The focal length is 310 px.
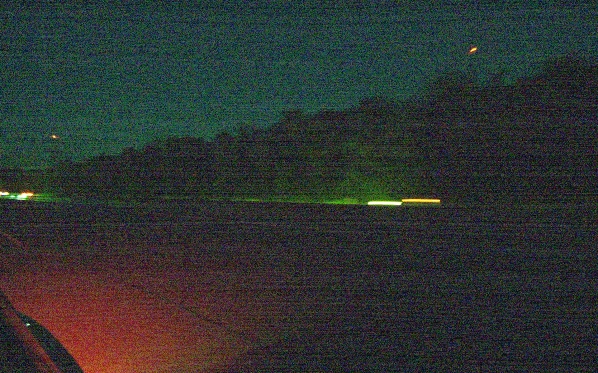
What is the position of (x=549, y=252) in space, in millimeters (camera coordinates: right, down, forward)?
(5453, 1389, 6633)

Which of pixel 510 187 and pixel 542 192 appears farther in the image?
pixel 510 187

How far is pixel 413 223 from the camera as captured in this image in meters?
10.7

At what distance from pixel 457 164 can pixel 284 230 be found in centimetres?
2545

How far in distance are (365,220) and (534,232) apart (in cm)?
509

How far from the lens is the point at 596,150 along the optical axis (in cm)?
2434

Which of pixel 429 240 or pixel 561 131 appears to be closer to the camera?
pixel 429 240

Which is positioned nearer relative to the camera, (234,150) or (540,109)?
(540,109)

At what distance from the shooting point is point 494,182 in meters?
28.7

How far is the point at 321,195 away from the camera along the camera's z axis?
40.2m

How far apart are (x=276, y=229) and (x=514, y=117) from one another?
3059 centimetres

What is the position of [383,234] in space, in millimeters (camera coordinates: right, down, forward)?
(2709, 1450, 9453)

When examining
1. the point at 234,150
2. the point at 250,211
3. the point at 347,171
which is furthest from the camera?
the point at 234,150

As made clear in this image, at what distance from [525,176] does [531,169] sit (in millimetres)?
779

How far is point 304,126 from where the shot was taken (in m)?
50.3

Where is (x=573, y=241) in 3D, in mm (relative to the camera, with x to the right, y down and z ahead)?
(7068, 1397, 7871)

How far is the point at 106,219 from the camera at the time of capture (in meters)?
16.1

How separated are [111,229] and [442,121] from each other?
31.5 meters

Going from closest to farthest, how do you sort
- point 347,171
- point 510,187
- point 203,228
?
1. point 203,228
2. point 510,187
3. point 347,171

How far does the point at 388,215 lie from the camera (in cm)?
1137

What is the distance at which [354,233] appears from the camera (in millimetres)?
9549

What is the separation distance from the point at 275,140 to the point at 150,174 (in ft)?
140

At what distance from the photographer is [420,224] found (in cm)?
1047
